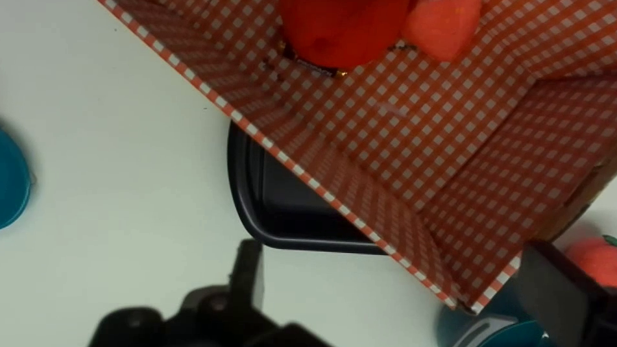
Operator: Q: distance between pixel (488, 283) and pixel (424, 307), in cm?
Robot: 18.3 cm
Operator: Q: distance between pixel (154, 94) and pixel (568, 218), in cm?
Robot: 30.3 cm
Operator: Q: distance between pixel (218, 283) and pixel (431, 232), in cm?
Robot: 20.0 cm
Operator: How far from the camera would you say pixel (568, 218) is, in cm?
Robot: 23.0 cm
Operator: Report the depth value at pixel (431, 232). (Unit: cm)
Robot: 32.9 cm
Operator: Is pixel (424, 307) or pixel (488, 283) the nearer one?
Robot: Pixel (488, 283)
